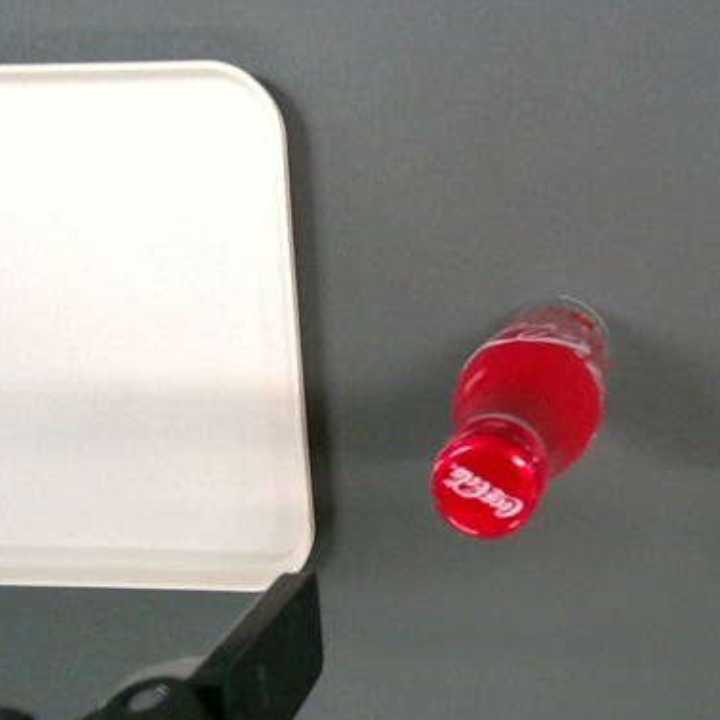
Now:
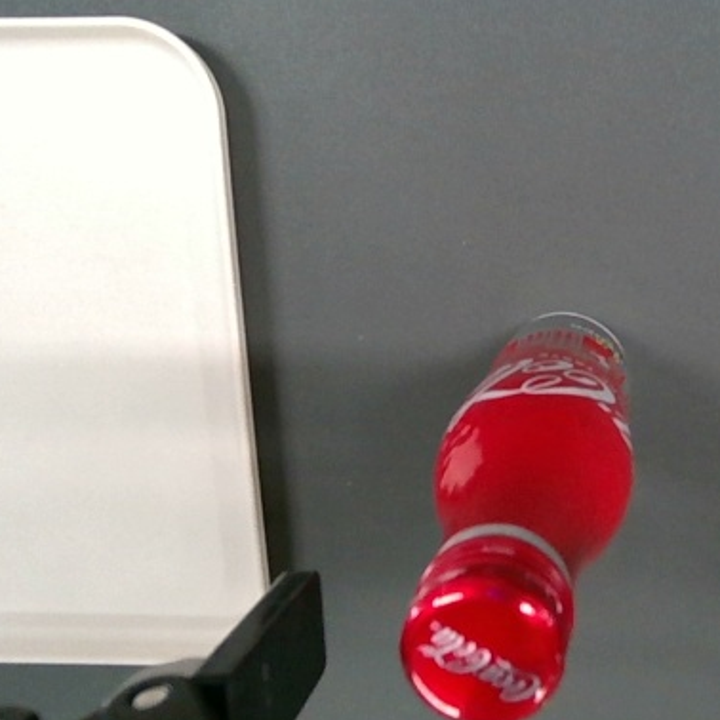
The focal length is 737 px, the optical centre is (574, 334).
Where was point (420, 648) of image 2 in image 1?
[443, 481]
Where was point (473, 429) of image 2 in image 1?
[481, 364]
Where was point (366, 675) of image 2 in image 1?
[393, 606]
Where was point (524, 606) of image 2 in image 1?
[514, 458]
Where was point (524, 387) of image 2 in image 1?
[519, 337]
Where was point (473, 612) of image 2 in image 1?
[478, 458]
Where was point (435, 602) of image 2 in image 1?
[453, 453]
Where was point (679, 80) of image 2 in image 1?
[650, 107]
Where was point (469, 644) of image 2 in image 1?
[476, 478]
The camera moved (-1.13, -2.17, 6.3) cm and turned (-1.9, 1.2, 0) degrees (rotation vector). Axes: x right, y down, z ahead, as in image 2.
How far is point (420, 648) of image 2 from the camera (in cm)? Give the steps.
Match in image 1: (443, 481)
Lens distortion: small
Without the rotation = (443, 481) rotated by (1.9, -1.2, 0) degrees = (428, 456)
Parallax in y = 456 − 648 = -192 px
Pixels from centre = 456 − 334 = 122 px
Depth = (focal length × move down − pixels from centre × move ahead) / parallax = (737 × (-2.17) − 122 × 6.3) / (-192) = (-1599.29 − 768.6) / (-192) = -2367.89 / (-192) = 12.3 cm
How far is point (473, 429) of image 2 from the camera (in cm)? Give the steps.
Match in image 1: (481, 364)
Lens distortion: small
Without the rotation = (481, 364) rotated by (1.9, -1.2, 0) degrees = (465, 340)
Parallax in y = 340 − 429 = -89 px
Pixels from centre = 340 − 334 = 6 px
Depth = (focal length × move down − pixels from centre × move ahead) / parallax = (737 × (-2.17) − 6 × 6.3) / (-89) = (-1599.29 − 37.8) / (-89) = -1637.09 / (-89) = 18.4 cm
